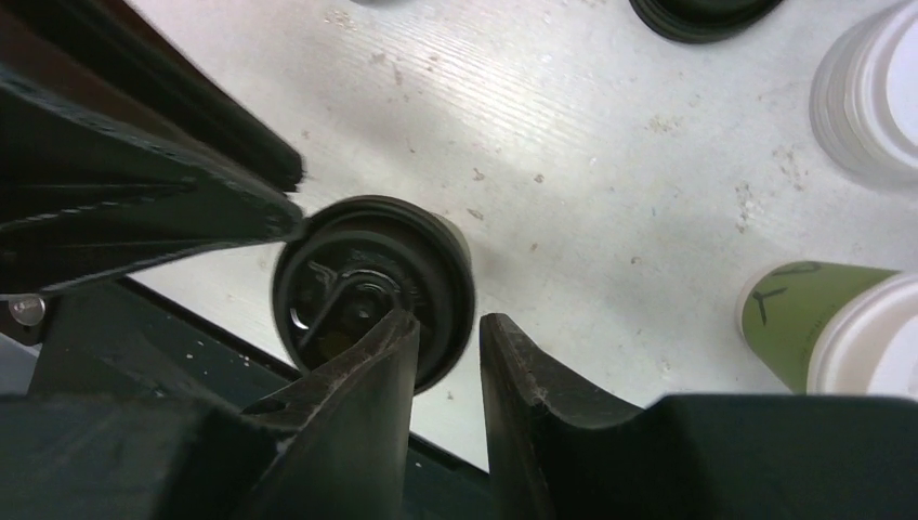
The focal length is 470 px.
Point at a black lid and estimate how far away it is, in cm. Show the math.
Position in the image: (377, 260)
Opposite edges: (276, 270), (473, 309)
Span in pixels = √((473 − 276)² + (309 − 270)²) = 201 px
Real span ≈ 8.1 cm
Depth = focal length × real span ÷ span in pixels = 470 × 8.1 ÷ 201 = 18.9 cm
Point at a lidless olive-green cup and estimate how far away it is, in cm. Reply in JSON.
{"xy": [791, 298], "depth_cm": 22.8}
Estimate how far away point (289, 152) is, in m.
0.159
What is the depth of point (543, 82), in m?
0.280
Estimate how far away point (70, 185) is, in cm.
11.6
